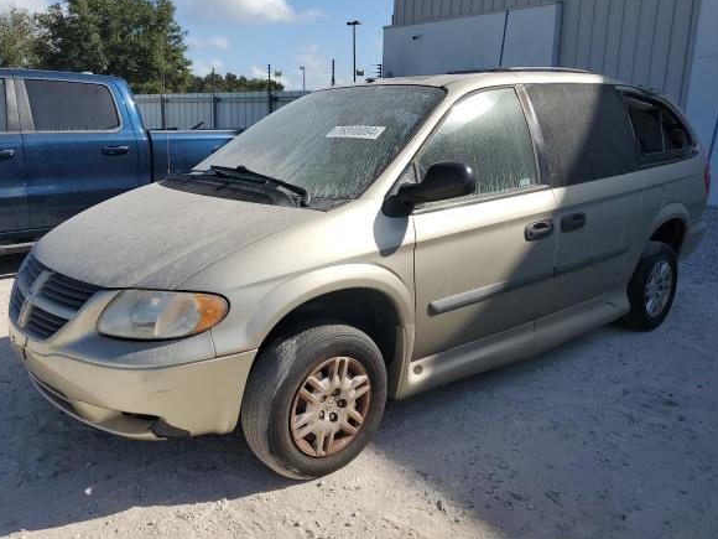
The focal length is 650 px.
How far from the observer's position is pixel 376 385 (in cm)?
300

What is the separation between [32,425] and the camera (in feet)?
10.8

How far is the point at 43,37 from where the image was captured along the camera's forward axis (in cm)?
4057

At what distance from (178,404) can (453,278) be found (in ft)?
4.71

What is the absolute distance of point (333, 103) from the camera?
12.4ft

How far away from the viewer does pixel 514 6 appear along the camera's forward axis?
12.5 metres

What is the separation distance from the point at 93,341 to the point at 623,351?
3.43 m

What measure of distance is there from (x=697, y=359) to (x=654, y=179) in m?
1.25

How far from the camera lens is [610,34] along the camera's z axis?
10940 mm

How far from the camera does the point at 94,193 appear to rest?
609cm

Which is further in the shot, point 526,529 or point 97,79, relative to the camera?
point 97,79

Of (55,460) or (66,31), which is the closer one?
(55,460)

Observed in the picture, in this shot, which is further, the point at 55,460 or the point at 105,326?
the point at 55,460

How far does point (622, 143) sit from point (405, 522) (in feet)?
9.39

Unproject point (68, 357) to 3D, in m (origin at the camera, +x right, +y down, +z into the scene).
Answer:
(-1.14, 0.34, 2.55)

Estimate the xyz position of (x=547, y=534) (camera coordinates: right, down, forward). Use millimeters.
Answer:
(753, 1057, 2568)

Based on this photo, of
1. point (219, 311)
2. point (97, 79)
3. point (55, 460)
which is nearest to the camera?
point (219, 311)

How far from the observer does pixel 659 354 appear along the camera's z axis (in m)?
4.39

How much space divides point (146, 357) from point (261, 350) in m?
0.48

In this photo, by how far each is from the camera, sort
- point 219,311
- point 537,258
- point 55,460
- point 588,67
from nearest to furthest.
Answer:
1. point 219,311
2. point 55,460
3. point 537,258
4. point 588,67

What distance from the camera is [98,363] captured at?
247 centimetres

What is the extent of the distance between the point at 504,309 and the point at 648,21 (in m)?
9.00

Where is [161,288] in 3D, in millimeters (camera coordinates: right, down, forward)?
(-765, 72, 2515)
